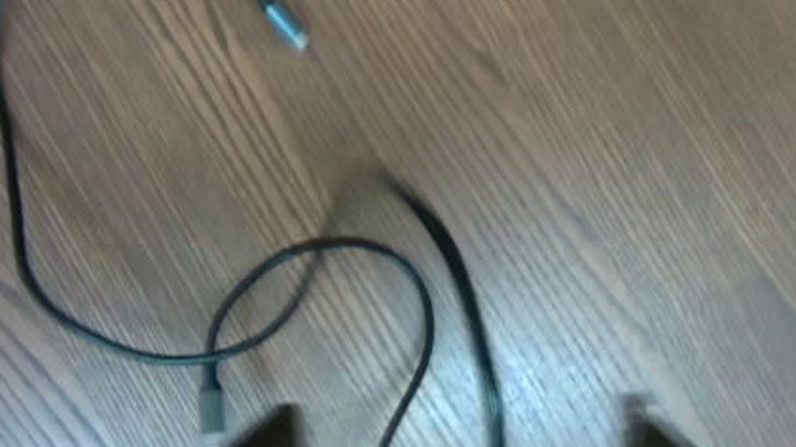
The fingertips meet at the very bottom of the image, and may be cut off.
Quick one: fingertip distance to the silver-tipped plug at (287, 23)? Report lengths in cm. Looks like 30.1 cm.
